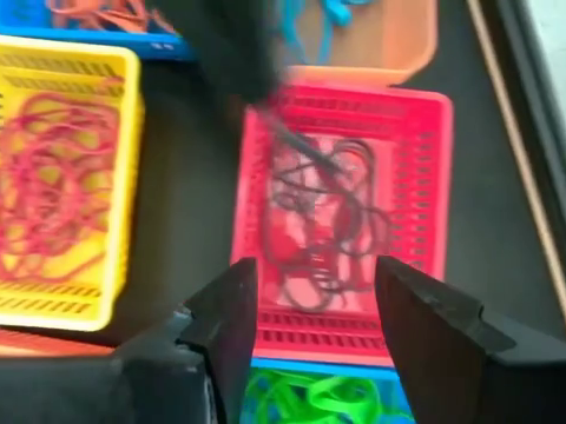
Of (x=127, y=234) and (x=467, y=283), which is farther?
(x=467, y=283)

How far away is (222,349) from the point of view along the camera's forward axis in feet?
0.218

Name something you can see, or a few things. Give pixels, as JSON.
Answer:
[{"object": "thin dark band", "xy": [305, 148]}]

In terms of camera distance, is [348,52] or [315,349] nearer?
[315,349]

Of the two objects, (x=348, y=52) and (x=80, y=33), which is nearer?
(x=80, y=33)

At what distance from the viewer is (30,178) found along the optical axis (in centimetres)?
25.0

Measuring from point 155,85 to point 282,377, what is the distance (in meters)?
0.213

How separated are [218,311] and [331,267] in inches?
7.70

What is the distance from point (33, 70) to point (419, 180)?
0.243 meters

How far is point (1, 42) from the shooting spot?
0.201 meters

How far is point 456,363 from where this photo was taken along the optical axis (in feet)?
0.217

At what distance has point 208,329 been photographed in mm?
66

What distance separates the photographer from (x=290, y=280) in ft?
0.853

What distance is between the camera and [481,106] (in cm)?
28.0

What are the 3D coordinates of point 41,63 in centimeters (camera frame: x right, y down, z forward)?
(-13.9, -8.6, 21.7)

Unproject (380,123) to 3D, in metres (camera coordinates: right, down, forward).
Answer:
(0.062, -0.057, 0.246)

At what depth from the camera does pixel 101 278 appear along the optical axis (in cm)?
24.9

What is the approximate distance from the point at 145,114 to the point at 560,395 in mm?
268
